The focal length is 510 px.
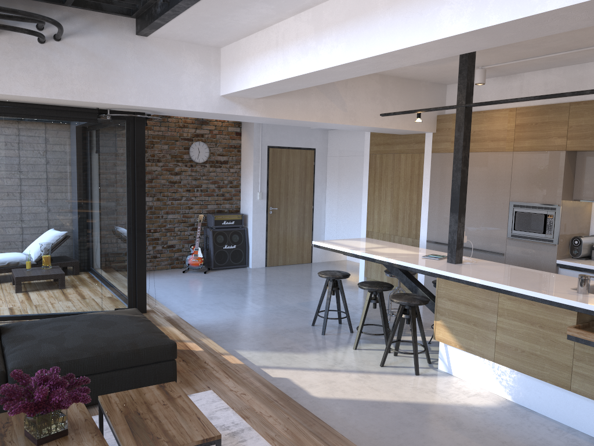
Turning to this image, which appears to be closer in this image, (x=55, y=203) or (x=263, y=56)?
(x=263, y=56)

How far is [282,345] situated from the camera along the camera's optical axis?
16.7 feet

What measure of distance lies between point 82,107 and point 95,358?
259cm

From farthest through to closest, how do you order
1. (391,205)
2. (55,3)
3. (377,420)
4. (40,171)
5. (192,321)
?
1. (391,205)
2. (192,321)
3. (40,171)
4. (55,3)
5. (377,420)

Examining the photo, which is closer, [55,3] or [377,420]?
[377,420]

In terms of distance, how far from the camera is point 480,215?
613 centimetres

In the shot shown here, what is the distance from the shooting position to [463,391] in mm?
4114

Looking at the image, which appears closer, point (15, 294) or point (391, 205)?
point (15, 294)

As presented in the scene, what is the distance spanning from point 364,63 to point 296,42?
0.75 m

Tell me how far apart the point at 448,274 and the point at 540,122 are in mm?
2297

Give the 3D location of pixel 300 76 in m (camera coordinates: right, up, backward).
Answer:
(0.03, 1.16, -3.89)

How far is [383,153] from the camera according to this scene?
7.51 m

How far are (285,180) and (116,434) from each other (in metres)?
7.15

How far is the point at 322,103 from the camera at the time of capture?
223 inches

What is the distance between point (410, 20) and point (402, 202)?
451 centimetres

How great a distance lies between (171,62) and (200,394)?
2969 millimetres

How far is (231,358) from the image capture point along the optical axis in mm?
4421

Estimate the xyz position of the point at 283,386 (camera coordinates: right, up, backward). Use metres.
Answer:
(-0.10, -1.25, -4.12)

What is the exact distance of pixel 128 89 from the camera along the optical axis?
14.9 feet

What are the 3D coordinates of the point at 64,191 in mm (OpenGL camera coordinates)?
(-2276, 387, -5039)

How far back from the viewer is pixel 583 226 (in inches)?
219

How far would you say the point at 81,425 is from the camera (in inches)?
91.0

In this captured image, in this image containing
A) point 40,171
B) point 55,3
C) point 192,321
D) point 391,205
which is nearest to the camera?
point 55,3
